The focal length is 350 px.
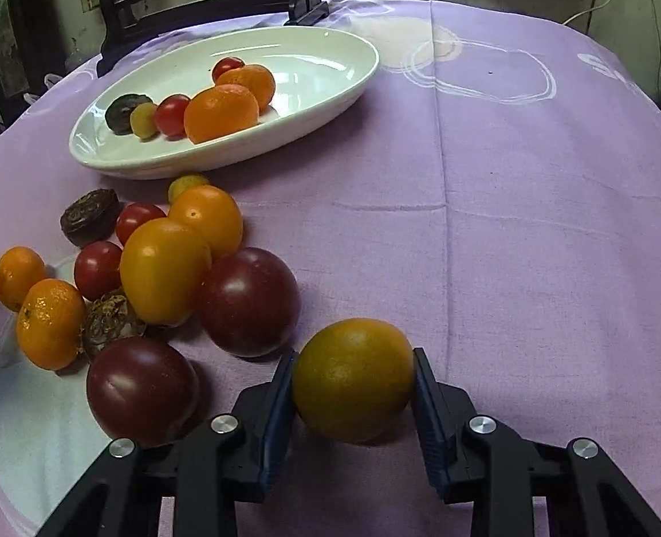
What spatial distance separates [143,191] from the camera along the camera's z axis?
0.205 m

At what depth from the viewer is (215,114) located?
0.178 metres

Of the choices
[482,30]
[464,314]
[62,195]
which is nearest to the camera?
[464,314]

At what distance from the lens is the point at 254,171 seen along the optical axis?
20.4cm

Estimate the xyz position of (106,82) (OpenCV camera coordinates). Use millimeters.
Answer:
(-312, -253, 363)

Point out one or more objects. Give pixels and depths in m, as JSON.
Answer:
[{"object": "plate", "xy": [305, 84], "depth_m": 0.260}, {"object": "green orange fruit", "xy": [353, 379], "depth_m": 0.091}]

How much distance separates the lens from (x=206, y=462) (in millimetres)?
63

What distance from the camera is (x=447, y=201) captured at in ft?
0.575

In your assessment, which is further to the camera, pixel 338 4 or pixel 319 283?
pixel 338 4

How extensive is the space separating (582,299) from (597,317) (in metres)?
0.011

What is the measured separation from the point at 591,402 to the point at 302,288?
0.130 meters

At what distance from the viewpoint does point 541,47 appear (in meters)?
0.302

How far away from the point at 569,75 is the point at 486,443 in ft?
1.204

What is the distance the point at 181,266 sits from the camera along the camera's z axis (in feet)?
0.383

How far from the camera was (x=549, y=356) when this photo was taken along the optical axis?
0.117 metres

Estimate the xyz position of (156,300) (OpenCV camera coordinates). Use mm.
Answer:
(-62, 11, 114)

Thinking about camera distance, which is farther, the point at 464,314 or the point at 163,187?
the point at 163,187

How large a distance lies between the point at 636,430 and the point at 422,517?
9.3cm
